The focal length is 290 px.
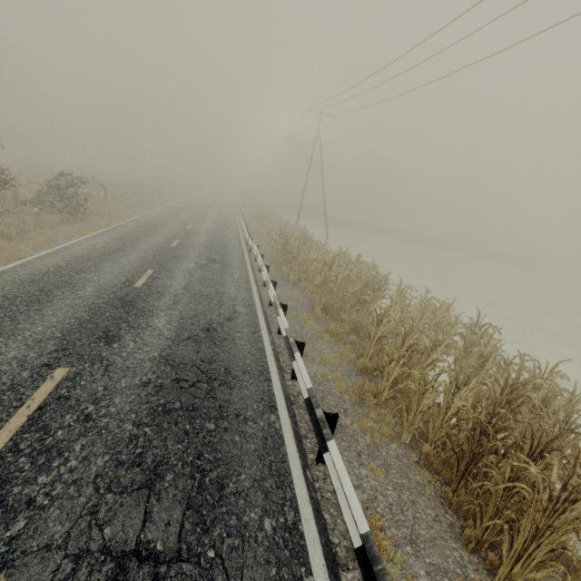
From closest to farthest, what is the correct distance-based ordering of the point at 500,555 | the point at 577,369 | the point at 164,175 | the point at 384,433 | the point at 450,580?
1. the point at 450,580
2. the point at 500,555
3. the point at 384,433
4. the point at 577,369
5. the point at 164,175

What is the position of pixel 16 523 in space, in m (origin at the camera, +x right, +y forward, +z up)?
(-2.60, 2.76, -2.21)

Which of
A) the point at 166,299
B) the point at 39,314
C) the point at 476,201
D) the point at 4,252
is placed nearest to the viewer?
the point at 39,314

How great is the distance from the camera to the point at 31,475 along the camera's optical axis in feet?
10.4

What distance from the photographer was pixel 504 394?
16.1 ft

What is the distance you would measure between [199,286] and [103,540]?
7.46 meters

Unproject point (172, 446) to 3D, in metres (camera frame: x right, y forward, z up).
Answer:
(-1.59, 3.89, -2.09)

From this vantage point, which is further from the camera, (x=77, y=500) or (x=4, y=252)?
(x=4, y=252)

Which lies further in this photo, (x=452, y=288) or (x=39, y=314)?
(x=452, y=288)

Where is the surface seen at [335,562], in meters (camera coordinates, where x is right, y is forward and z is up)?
(0.49, 3.17, -2.96)

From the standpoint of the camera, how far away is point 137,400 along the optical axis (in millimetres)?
4484

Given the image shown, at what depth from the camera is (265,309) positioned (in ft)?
31.2

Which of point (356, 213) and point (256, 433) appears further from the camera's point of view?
point (356, 213)

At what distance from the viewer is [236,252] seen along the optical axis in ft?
51.7

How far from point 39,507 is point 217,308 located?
226 inches

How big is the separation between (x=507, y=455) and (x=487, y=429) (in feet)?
1.15

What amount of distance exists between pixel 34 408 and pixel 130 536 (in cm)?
237

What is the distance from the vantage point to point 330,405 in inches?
225
